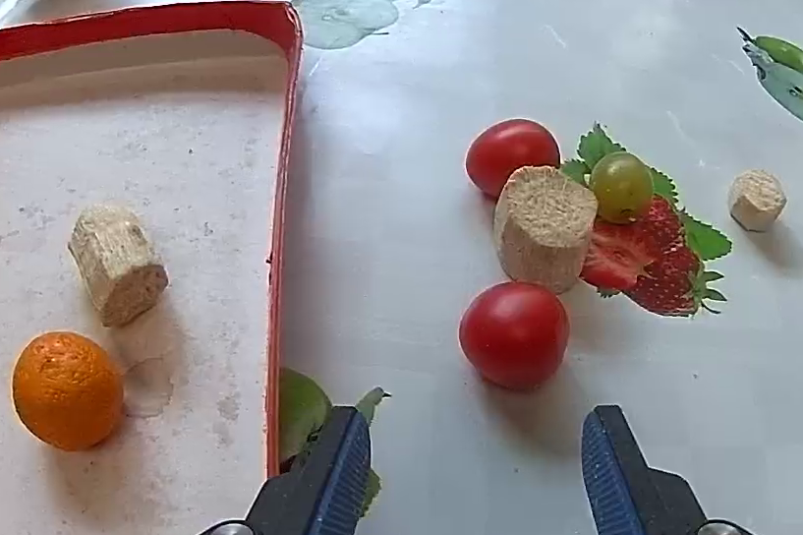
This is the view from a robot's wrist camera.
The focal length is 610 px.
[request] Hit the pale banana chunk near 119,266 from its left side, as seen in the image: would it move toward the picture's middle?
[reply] yes
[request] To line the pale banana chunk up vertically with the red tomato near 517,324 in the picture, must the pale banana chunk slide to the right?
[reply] yes
